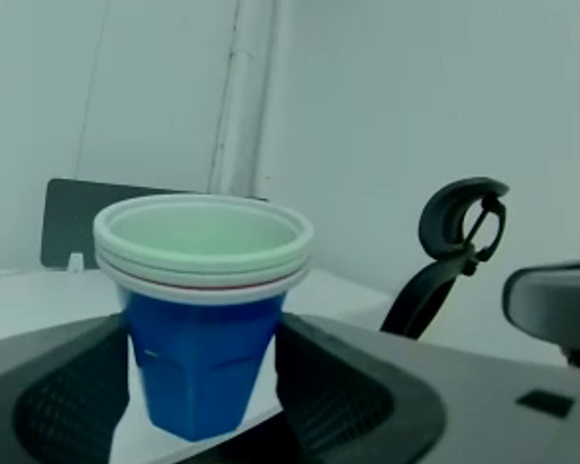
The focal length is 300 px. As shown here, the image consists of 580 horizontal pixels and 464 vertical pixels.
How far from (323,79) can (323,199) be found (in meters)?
0.52

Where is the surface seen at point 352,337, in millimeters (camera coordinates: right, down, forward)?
(20, 32, 93)

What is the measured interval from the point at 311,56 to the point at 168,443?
1.41 metres

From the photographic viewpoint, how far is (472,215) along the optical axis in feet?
3.26

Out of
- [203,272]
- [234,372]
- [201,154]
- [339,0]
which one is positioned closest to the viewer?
[203,272]

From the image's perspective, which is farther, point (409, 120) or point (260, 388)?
point (409, 120)

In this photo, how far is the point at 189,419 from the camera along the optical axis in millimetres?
99

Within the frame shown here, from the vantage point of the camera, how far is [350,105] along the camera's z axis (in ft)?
3.83

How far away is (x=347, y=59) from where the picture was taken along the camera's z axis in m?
1.15

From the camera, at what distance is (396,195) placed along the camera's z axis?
1119 mm

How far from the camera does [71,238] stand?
24.83 inches

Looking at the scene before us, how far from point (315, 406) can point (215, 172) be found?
3.416 ft

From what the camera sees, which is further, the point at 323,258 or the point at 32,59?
the point at 323,258

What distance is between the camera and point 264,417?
1.438ft

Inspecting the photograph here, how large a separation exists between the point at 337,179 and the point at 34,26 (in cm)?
117.4

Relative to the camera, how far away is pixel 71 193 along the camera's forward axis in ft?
1.97

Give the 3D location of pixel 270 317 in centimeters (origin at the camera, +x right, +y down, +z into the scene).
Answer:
(-0.5, 2.7, 9.3)

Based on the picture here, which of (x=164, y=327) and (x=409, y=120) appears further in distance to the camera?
(x=409, y=120)

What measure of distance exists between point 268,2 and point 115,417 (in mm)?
1476

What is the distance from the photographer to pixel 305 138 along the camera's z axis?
1267 millimetres

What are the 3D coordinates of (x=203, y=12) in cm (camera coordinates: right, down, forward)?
(-27.9, -79.8, 86.9)

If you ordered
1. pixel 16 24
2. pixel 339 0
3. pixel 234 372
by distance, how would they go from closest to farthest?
pixel 234 372
pixel 16 24
pixel 339 0

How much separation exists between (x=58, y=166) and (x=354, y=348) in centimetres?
87.0
